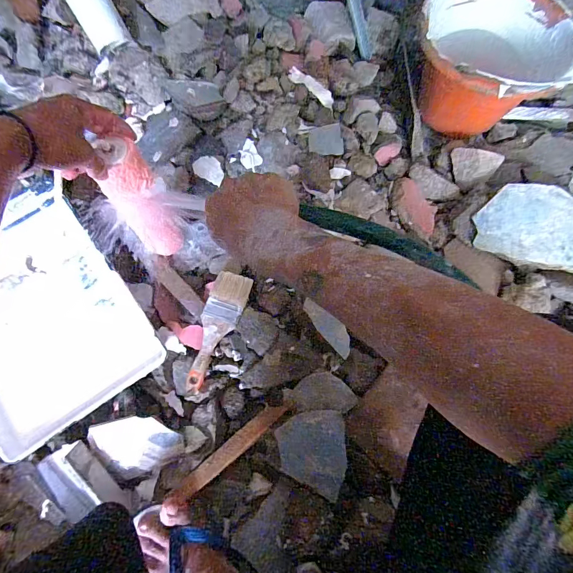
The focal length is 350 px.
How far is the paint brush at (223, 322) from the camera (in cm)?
56.4
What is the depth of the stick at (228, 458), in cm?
51.4
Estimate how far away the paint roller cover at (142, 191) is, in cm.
50.4
